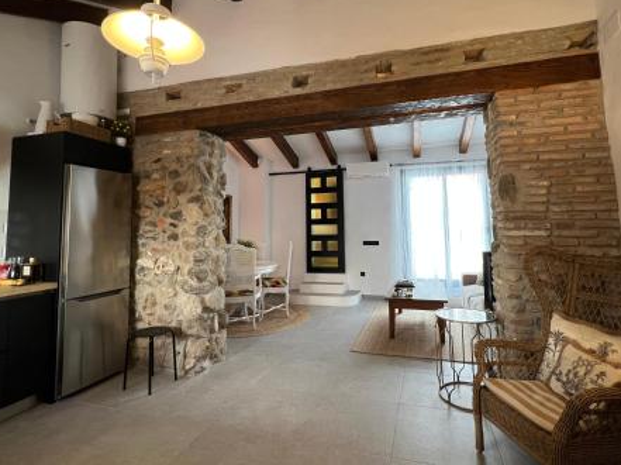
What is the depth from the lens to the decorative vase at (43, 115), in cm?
301.4
